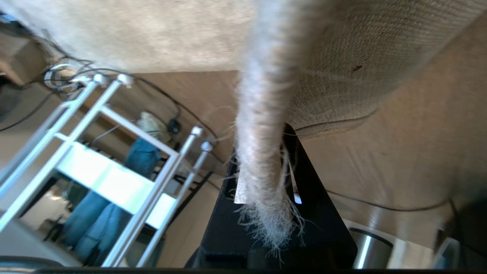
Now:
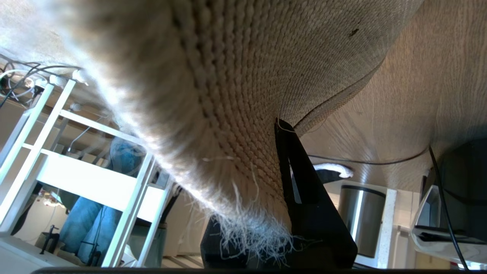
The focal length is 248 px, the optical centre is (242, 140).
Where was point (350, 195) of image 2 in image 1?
[356, 238]
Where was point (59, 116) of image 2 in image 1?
[98, 111]
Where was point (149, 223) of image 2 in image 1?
[153, 231]
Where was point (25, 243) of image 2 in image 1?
[29, 228]
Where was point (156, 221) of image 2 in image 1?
[161, 229]
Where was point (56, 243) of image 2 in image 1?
[59, 233]
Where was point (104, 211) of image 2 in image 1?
[112, 210]
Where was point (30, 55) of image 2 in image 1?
[87, 53]
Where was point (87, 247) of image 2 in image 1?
[87, 243]
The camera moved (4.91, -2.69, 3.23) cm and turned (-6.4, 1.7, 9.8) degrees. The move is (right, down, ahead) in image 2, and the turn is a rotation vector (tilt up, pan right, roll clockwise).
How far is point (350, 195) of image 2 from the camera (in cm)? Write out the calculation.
Same point in image 1: (356, 238)
Lens distortion: small
Corrected for the turn = (356, 238) rotated by (6.4, -1.7, -9.8) degrees = (356, 187)
Shift in y = 187 - 195 = -8 px, too small to triangulate
Estimated depth ≈ 123.7 cm
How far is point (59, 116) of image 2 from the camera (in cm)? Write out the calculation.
Same point in image 1: (98, 111)
Lens distortion: small
Corrected for the turn = (98, 111) rotated by (6.4, -1.7, -9.8) degrees = (81, 108)
Shift in x = 81 - 59 = 22 px
Pixels from centre = 81 - 242 = -161 px
Depth = (focal length * move right - pixels from centre * move ahead) / shift = (248 * 4.91 - (-161) * 3.23) / 22 = (1217.68 - (-520.03)) / 22 = 1737.71 / 22 = 79.0 cm
